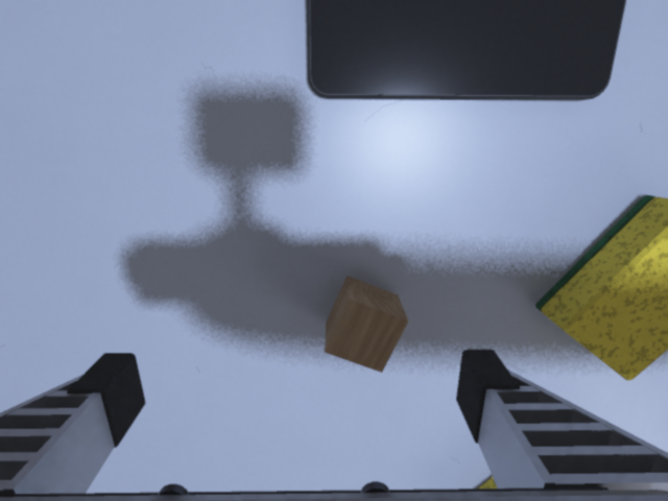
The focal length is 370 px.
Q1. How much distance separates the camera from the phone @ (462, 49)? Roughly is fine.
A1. 19cm

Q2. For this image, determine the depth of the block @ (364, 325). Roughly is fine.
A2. 20cm

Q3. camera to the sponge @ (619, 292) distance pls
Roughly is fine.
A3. 20cm

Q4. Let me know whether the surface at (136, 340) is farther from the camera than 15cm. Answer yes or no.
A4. yes

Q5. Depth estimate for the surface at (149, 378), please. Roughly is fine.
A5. 26cm

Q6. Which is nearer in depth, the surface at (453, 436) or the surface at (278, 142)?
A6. the surface at (278, 142)

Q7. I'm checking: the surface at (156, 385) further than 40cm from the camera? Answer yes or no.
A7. no

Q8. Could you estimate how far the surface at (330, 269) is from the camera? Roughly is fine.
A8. 23cm

